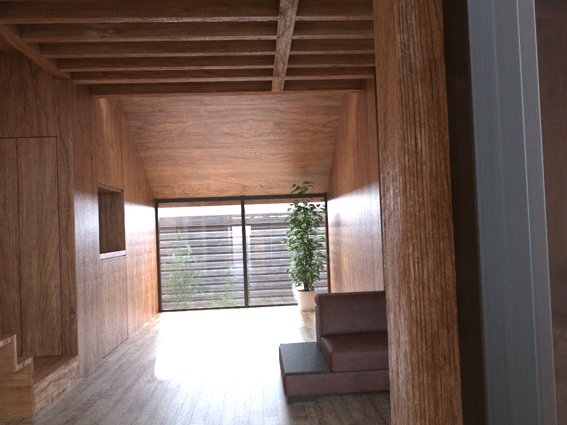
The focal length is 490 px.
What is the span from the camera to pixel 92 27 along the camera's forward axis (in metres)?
3.03

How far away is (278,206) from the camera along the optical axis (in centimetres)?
690

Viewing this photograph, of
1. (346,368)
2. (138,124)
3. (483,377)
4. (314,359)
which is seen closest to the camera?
(483,377)

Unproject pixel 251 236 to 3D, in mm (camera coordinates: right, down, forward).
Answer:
(-558, 297, 6866)

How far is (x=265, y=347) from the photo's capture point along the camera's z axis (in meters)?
4.48

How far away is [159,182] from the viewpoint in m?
6.46

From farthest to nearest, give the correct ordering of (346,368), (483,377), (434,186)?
1. (346,368)
2. (434,186)
3. (483,377)

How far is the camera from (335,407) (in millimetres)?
2919

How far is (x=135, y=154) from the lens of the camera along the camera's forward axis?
5.77m

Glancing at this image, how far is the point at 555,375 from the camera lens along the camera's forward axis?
42 centimetres

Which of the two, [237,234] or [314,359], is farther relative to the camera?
[237,234]

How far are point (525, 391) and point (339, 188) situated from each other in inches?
213

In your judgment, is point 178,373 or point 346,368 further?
point 178,373

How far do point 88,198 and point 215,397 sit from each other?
2003 millimetres

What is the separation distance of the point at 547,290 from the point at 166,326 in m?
5.62

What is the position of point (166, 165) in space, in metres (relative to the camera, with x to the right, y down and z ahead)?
(-1.57, -0.63, 6.18)

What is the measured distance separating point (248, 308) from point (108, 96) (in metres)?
3.52

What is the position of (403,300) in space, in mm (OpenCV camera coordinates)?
(129, 98, 568)

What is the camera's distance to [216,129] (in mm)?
5701

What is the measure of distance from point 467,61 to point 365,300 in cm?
318

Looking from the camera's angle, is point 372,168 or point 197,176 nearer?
point 372,168

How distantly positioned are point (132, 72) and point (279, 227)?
3.48 metres

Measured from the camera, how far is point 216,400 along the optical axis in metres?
3.12
